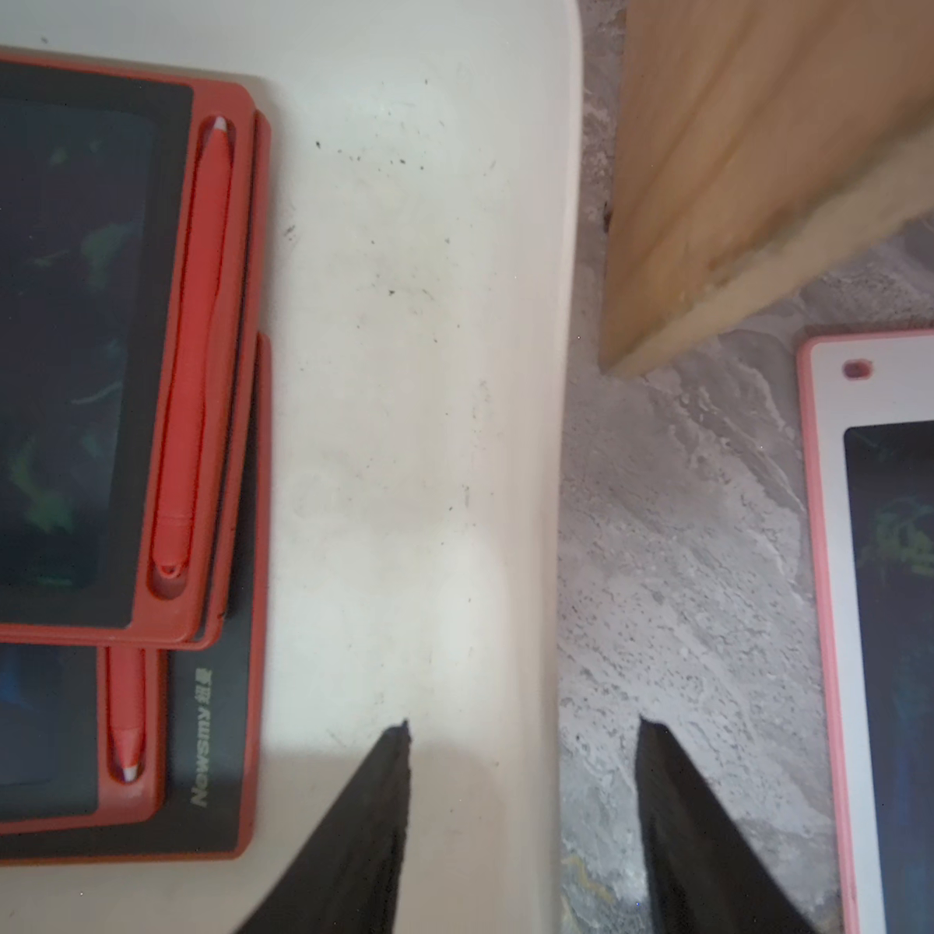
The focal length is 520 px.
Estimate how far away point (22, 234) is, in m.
0.139
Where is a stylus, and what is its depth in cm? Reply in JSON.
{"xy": [215, 163], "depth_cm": 14.4}
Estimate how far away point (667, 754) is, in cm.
8.2
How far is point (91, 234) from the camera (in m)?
0.142
